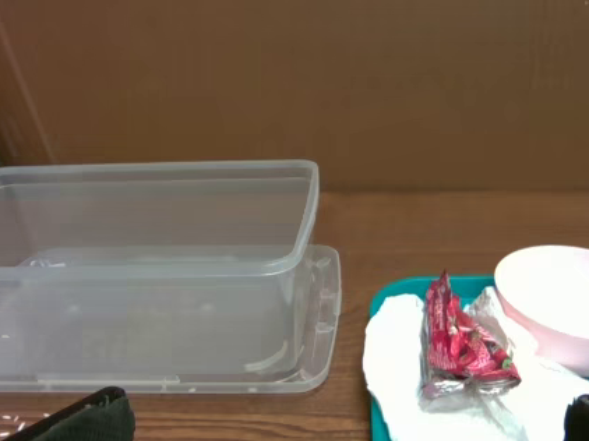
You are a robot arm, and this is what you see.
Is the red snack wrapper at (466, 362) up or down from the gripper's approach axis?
Down

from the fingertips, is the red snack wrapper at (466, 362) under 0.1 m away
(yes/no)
No

